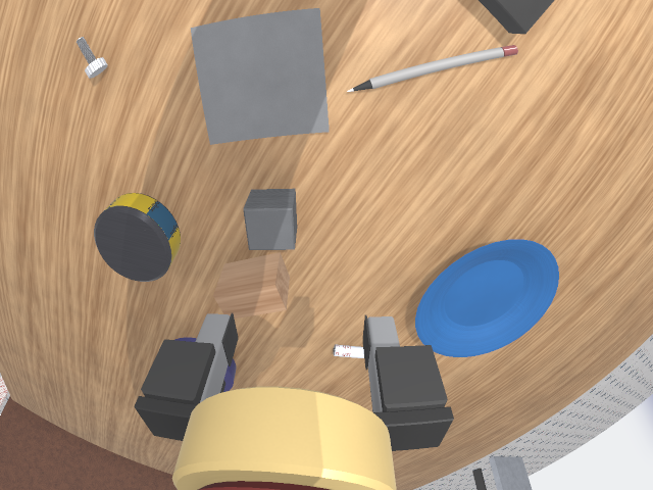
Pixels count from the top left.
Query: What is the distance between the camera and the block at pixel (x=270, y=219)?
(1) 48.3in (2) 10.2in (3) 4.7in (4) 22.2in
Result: (2)
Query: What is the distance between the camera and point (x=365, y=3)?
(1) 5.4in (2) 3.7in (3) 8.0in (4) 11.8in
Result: (3)
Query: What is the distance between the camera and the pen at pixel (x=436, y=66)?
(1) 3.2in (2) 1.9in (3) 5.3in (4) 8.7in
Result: (4)
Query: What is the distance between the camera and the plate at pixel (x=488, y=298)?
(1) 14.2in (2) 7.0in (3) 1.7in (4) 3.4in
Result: (1)
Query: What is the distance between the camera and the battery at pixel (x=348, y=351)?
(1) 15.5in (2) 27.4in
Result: (1)
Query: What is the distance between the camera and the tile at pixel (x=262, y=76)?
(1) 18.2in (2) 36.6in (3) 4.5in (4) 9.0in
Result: (4)
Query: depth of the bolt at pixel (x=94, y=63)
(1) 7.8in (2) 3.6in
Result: (1)
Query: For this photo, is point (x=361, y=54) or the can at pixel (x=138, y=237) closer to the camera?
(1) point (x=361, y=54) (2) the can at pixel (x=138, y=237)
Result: (1)
